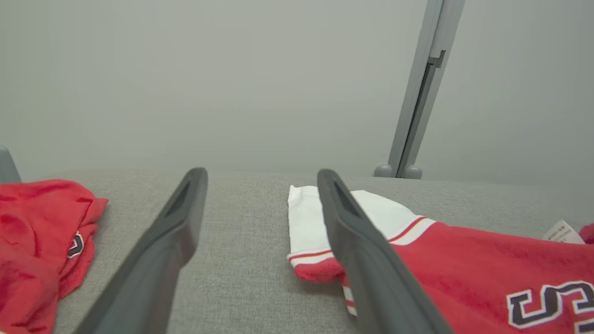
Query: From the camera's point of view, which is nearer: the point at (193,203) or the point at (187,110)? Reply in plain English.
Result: Depth-wise, of the point at (193,203) and the point at (187,110), the nearer is the point at (193,203).
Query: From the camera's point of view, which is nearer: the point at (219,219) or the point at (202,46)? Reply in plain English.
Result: Depth-wise, of the point at (219,219) and the point at (202,46), the nearer is the point at (219,219).
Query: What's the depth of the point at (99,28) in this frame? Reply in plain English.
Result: The point at (99,28) is at a depth of 52.8 centimetres.
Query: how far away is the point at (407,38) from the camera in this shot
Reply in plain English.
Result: The range from the camera to the point at (407,38) is 57.3 centimetres.
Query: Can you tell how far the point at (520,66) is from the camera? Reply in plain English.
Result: The z-distance from the camera to the point at (520,66) is 60.3 centimetres.
